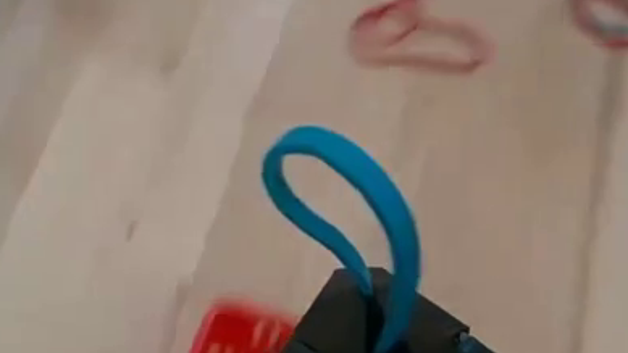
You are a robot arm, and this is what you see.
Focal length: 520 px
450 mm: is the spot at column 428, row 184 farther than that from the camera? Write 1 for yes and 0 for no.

0

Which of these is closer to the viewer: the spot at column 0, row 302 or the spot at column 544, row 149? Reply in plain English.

Checking the spot at column 0, row 302 against the spot at column 544, row 149, the one with less depth is the spot at column 0, row 302.

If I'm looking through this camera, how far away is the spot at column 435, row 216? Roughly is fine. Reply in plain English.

Measured from the camera, the spot at column 435, row 216 is 268 mm away.

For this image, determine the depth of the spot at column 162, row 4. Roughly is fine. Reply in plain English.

The spot at column 162, row 4 has a depth from the camera of 293 mm.

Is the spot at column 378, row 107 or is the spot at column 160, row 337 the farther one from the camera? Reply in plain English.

For the spot at column 378, row 107 versus the spot at column 160, row 337, the deeper object is the spot at column 378, row 107.

